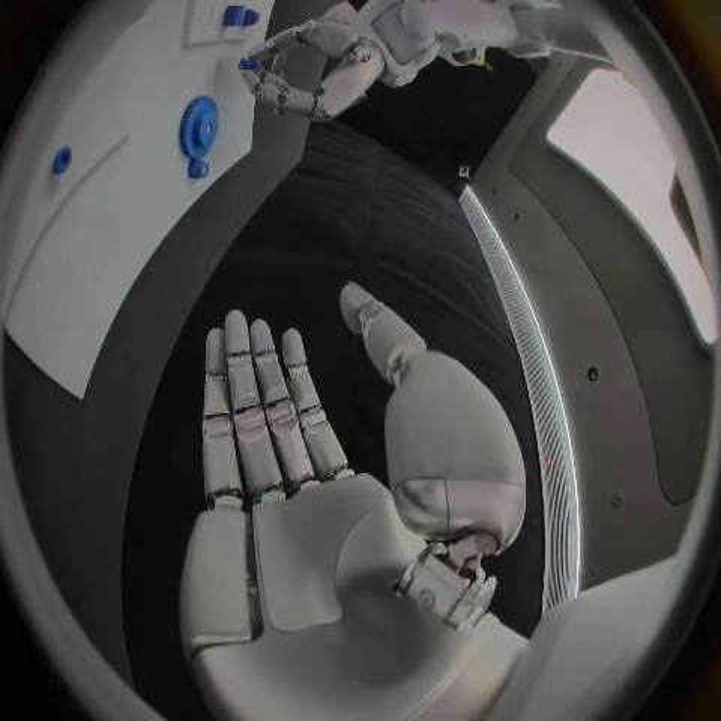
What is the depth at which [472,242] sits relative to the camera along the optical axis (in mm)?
2005

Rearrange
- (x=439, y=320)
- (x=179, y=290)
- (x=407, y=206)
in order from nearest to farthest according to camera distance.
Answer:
(x=179, y=290) < (x=439, y=320) < (x=407, y=206)

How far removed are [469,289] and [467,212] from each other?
1.802 meters

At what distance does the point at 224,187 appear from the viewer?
0.808 ft

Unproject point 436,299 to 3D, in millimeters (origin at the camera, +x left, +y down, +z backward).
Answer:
(-500, -299, -1163)

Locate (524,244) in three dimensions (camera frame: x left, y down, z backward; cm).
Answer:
(-165.3, -90.7, -142.2)

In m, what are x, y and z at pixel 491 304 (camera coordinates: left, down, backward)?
(-1.239, -0.406, -1.554)

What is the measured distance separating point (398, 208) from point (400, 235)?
35.9 centimetres

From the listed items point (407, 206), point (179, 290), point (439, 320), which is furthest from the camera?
point (407, 206)

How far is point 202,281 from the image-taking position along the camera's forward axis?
0.282m

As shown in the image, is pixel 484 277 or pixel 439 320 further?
pixel 484 277

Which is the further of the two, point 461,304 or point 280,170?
point 461,304

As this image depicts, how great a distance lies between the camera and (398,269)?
111.4 centimetres

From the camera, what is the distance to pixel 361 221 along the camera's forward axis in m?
1.161

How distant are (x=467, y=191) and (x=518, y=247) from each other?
150.1 centimetres

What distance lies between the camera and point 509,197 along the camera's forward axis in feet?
5.232

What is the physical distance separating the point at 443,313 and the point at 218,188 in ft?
3.874

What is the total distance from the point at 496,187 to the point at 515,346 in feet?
5.628

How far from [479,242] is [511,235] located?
0.557 meters

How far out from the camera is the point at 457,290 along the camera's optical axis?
132.9cm

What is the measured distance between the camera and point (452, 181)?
8.191 feet

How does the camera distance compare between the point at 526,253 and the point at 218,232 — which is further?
the point at 526,253

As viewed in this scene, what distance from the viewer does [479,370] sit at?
1.085 m
